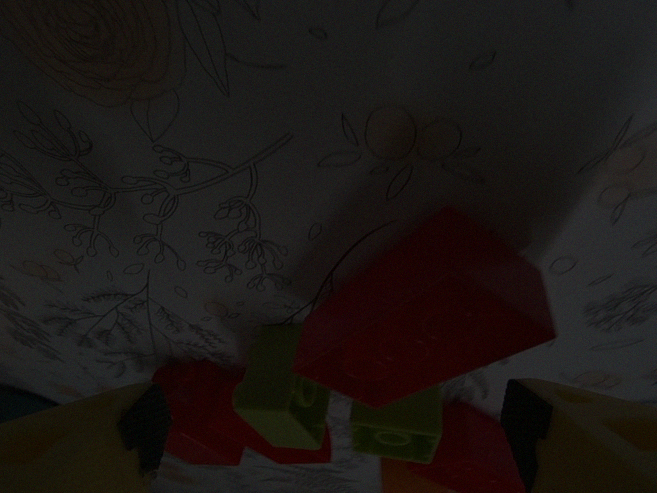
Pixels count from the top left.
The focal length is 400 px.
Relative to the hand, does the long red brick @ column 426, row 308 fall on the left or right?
Right
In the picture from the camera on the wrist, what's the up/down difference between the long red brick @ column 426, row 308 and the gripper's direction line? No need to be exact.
Up 2 centimeters
